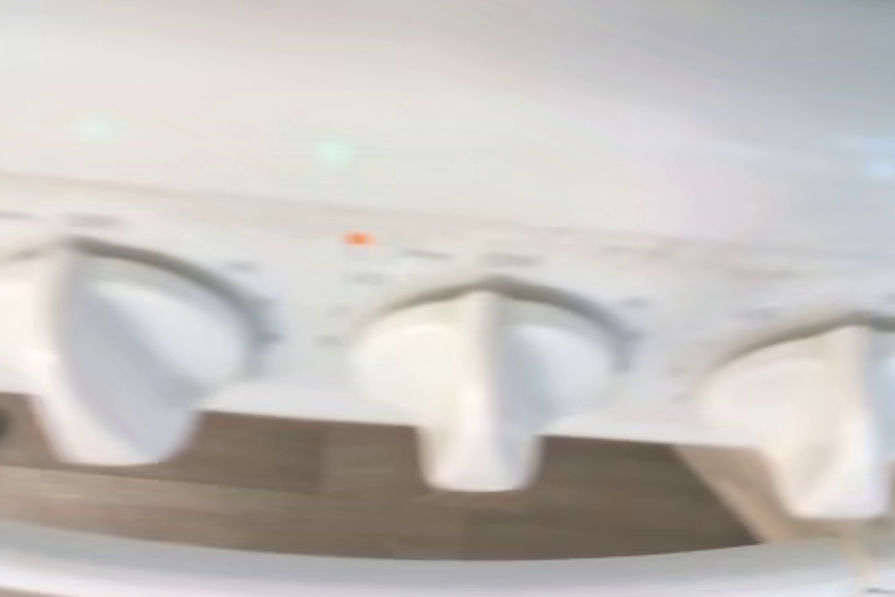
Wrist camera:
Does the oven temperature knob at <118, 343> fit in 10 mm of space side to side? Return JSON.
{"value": false}

